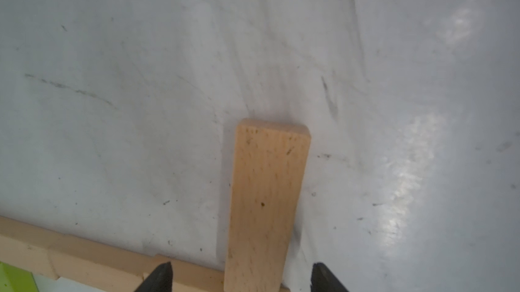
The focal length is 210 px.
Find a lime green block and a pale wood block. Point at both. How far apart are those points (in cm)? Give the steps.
Lime green block: at (10, 281), depth ≈ 16.9 cm
Pale wood block: at (271, 145), depth ≈ 8.0 cm
Offset across the image ≈ 22.3 cm
Depth offset = 16.9 − 8.0 = 8.9 cm
Straight-line distance = √(offset across the image² + depth offset²) = √(22.3² + 8.9²) = 24.0 cm
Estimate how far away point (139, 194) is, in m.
0.123
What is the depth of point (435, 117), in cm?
7.6
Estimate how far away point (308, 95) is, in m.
0.084
